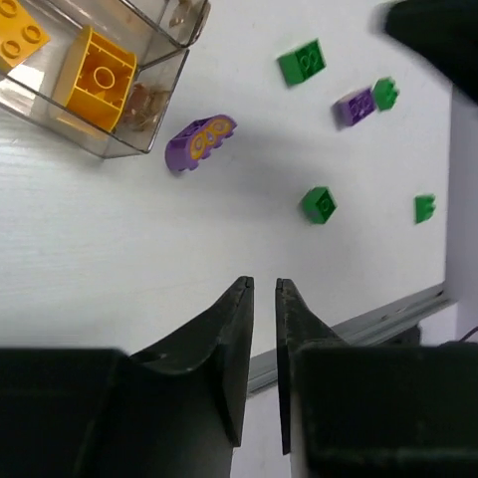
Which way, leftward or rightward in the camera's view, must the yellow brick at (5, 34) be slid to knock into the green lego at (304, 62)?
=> rightward
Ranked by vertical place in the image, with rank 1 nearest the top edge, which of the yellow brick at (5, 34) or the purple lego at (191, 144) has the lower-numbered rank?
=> the yellow brick
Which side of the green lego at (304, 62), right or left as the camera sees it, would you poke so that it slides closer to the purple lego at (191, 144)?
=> right
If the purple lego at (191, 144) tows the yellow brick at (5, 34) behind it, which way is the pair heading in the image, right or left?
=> right
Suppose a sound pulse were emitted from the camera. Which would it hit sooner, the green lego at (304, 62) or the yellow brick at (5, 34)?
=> the yellow brick
